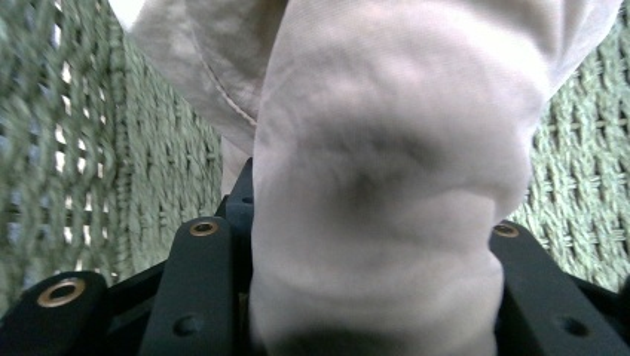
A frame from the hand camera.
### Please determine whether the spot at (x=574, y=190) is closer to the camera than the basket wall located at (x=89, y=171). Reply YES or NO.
NO

